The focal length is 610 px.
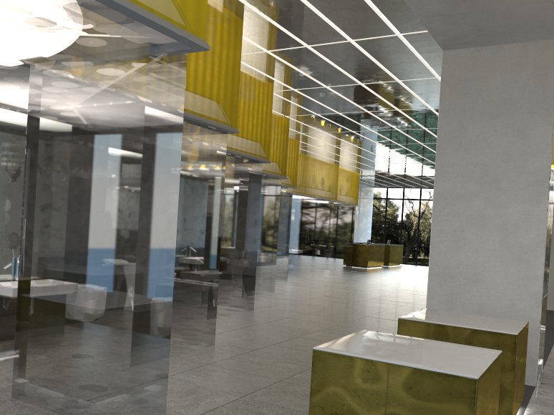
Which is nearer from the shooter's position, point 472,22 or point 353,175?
point 472,22

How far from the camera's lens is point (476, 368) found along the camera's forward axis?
5479mm

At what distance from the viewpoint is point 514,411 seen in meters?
8.06

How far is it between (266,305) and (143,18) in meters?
13.2

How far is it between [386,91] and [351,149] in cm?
1204

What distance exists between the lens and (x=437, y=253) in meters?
11.3

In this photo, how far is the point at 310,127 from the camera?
912 inches

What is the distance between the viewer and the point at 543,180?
1078 cm

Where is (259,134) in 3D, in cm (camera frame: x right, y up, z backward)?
(-46, 182, -1576)

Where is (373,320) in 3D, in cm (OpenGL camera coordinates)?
(233, -288, -1646)

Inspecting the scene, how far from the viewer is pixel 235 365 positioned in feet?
31.6

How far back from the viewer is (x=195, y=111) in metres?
9.93

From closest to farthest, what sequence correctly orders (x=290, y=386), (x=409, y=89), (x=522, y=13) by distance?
(x=290, y=386)
(x=522, y=13)
(x=409, y=89)

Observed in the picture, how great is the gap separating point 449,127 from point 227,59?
387 cm

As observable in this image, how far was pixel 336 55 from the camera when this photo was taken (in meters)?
13.7

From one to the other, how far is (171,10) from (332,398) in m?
3.68

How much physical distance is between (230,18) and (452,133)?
13.8 ft

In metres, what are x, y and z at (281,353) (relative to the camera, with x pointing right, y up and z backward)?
(0.05, -2.56, -11.04)

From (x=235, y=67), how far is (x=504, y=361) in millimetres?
6265

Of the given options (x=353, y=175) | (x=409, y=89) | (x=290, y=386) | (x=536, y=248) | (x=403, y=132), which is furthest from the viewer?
(x=353, y=175)

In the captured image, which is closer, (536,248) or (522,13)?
(522,13)

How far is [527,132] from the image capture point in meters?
10.9

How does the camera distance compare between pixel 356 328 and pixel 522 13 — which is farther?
pixel 356 328
